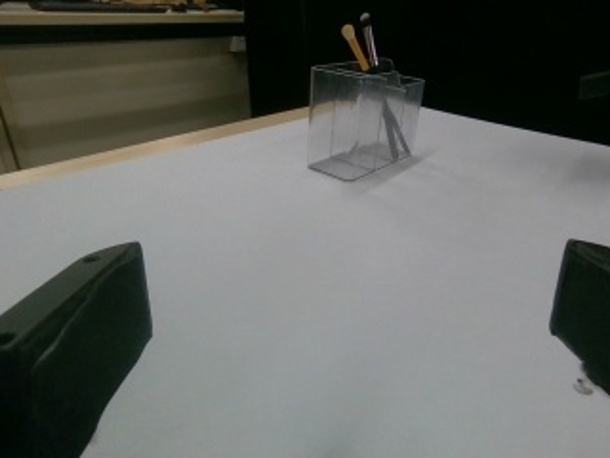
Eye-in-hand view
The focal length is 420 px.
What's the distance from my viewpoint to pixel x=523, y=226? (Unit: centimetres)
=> 34.9
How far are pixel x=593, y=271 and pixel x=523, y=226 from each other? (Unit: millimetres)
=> 293
